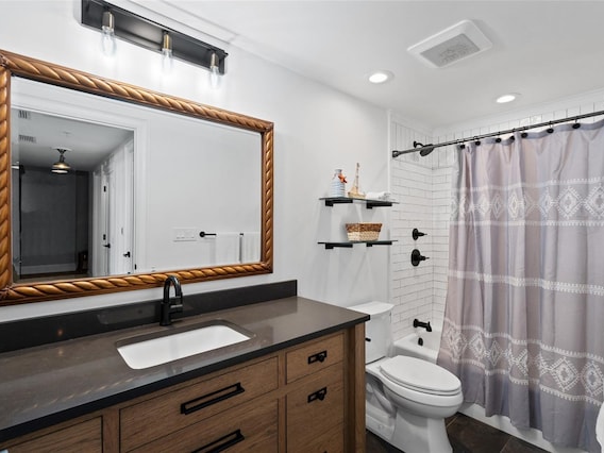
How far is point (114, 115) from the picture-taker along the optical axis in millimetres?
1367

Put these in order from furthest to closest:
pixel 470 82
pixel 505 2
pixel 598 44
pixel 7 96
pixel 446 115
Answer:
pixel 446 115 > pixel 470 82 > pixel 598 44 > pixel 505 2 > pixel 7 96

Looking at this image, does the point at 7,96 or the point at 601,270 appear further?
the point at 601,270

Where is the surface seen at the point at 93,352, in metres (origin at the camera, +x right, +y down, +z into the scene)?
(-0.74, 0.45, 1.10)

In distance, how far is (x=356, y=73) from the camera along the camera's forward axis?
2027 mm

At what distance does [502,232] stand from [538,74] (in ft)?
3.51

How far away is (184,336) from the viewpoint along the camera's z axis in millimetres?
1400

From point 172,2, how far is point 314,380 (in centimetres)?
179

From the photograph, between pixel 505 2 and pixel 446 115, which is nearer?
pixel 505 2

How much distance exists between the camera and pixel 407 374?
2.04 meters

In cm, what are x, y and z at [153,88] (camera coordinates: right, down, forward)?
(-70, -65, 146)

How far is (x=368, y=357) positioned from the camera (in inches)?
87.1

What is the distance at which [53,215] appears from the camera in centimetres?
125

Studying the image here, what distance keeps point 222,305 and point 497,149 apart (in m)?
2.24

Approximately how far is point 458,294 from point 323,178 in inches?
55.7

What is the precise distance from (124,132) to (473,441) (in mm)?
2840

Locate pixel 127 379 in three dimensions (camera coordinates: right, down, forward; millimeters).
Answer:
(-508, 443, 906)

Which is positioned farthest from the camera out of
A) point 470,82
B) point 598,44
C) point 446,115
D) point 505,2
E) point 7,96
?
point 446,115

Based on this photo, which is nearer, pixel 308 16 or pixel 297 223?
pixel 308 16

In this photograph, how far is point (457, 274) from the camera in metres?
2.45

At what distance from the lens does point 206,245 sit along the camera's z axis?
162cm

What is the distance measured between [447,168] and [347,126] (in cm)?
133

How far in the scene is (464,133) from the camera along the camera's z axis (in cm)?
295
